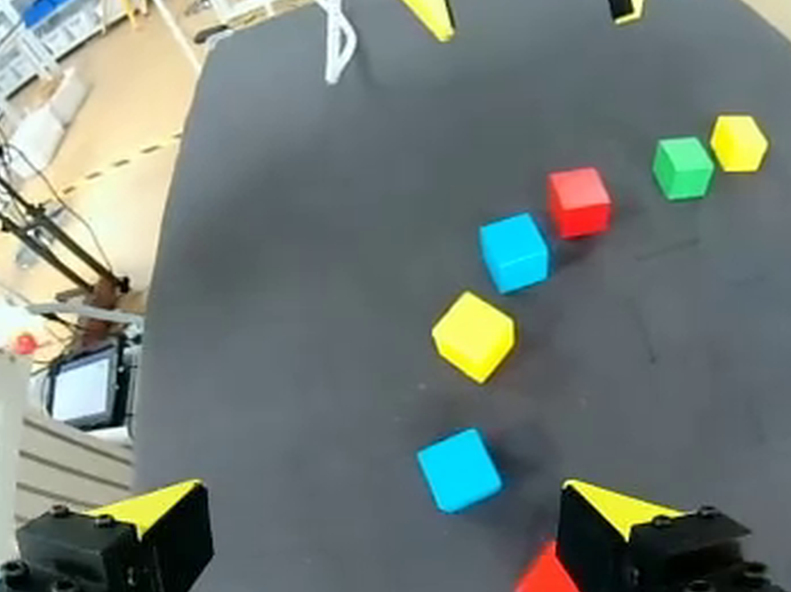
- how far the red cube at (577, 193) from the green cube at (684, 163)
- 8.2cm.
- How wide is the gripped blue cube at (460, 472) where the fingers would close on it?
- 3.1cm.
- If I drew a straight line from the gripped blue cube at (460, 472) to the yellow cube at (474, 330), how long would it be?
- 7.1cm.
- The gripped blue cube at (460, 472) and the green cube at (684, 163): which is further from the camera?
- The green cube.
